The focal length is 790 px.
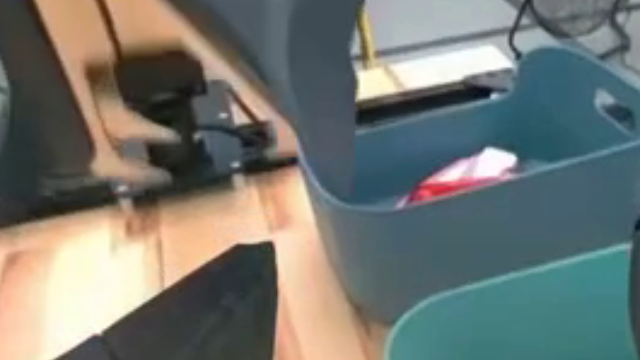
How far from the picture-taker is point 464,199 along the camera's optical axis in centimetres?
51.5

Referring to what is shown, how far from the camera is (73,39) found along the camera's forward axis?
9.6 centimetres

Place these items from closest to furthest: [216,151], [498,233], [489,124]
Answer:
[498,233] < [489,124] < [216,151]

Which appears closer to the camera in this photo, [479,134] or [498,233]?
[498,233]

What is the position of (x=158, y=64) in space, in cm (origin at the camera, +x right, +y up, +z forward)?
(-2.0, 1.5, 9.9)

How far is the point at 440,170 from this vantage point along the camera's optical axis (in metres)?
0.71

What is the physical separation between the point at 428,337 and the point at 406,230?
102mm

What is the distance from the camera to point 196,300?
8.4 cm

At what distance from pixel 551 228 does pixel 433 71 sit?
15.72 inches

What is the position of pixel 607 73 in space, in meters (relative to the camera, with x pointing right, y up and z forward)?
(0.245, 0.090, 0.641)

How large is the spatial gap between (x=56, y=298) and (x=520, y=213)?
0.38 metres

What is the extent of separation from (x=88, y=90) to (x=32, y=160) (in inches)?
0.60

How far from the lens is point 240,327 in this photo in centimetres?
8.5

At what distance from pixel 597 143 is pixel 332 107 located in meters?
0.61

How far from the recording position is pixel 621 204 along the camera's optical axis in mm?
574

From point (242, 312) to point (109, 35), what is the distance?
0.04 metres

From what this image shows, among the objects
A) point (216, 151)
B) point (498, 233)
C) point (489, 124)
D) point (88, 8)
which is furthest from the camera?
point (216, 151)

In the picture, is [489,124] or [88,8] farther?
[489,124]

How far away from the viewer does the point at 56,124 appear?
0.10 m

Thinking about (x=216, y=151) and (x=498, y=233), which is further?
(x=216, y=151)

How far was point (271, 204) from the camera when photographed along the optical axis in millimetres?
744

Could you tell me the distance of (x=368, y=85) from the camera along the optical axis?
913 millimetres

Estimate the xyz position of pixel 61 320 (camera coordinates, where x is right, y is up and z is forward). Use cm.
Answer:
(-20.2, -10.9, 64.3)
